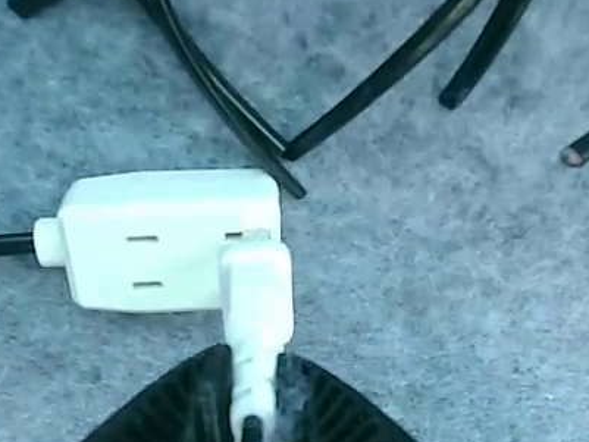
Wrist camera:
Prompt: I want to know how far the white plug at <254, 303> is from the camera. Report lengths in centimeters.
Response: 13 centimeters

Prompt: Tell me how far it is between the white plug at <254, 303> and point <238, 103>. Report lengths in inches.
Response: 2 inches

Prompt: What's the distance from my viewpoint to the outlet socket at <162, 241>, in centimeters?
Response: 15 centimeters

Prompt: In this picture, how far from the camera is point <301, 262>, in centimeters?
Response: 17 centimeters

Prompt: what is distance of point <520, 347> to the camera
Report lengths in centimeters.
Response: 19 centimeters

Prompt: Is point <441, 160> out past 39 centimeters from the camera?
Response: nope

